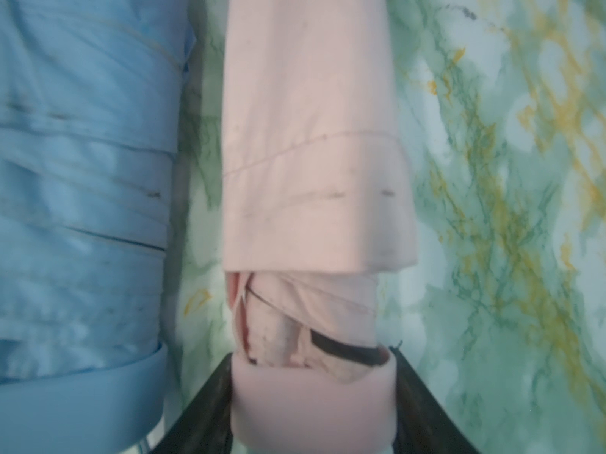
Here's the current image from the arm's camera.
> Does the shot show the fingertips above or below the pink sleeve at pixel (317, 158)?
Below
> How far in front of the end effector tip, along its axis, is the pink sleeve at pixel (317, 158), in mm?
About 5 millimetres
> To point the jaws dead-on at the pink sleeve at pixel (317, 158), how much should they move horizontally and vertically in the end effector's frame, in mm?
4 millimetres right; 72 millimetres up
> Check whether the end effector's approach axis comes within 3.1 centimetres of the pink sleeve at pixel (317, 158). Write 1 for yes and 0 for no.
0
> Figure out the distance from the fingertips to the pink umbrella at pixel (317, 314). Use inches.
About 1.5 inches
